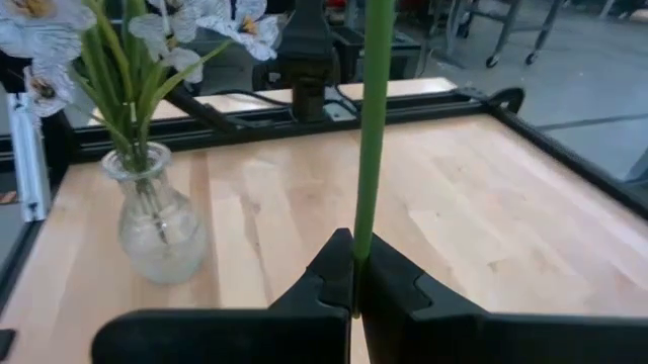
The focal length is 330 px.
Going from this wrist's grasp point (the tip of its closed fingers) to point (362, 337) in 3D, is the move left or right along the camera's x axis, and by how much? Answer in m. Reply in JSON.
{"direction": "right", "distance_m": 0.023}

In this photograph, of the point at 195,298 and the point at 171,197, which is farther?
the point at 195,298

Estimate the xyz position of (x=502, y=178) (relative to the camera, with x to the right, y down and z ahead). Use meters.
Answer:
(0.263, -0.008, 0.485)

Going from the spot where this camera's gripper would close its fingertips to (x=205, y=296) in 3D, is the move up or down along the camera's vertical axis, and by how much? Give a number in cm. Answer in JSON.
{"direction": "down", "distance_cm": 8.9}

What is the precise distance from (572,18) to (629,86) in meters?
2.855

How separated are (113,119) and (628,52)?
218.60 inches

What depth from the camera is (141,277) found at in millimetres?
323

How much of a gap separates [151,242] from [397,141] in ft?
1.316

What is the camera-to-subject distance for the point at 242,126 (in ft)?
1.674

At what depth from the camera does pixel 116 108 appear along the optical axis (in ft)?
0.634

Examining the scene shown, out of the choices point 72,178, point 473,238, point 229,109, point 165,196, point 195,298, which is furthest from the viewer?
point 229,109

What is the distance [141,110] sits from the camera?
19.8cm

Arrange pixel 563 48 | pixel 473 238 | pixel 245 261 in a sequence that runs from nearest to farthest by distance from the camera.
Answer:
pixel 245 261 → pixel 473 238 → pixel 563 48

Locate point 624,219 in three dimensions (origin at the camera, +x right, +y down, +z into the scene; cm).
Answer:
(39.4, 4.8, 42.8)

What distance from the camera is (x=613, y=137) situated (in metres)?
2.351

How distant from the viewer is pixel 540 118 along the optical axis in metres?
2.518

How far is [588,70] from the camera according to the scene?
3416 millimetres

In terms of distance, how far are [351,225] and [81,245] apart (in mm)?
298

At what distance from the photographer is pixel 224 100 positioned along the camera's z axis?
2.034 feet

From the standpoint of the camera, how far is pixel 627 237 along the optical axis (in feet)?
1.325

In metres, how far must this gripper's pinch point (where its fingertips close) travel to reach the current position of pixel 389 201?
0.330

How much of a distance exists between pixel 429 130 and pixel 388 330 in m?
0.555

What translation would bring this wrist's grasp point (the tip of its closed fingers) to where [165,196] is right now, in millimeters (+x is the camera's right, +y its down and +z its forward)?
(-144, -8, 163)

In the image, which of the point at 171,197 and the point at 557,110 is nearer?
the point at 171,197

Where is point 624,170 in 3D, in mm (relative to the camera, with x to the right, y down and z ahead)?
(1863, -84, 2024)

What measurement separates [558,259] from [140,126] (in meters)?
0.436
